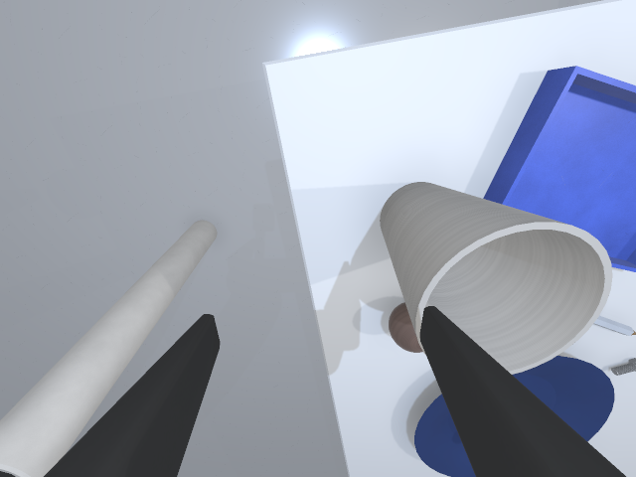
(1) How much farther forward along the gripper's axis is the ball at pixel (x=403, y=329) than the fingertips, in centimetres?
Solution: 9.1 cm.
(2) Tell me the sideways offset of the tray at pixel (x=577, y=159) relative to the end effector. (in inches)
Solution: 7.6 in right.
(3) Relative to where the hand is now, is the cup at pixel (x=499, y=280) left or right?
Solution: Right.
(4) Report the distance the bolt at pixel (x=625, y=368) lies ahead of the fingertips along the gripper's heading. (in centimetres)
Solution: 12.4 cm.
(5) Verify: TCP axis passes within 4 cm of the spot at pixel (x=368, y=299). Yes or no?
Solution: No.
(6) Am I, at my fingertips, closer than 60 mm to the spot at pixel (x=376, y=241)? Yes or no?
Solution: No.
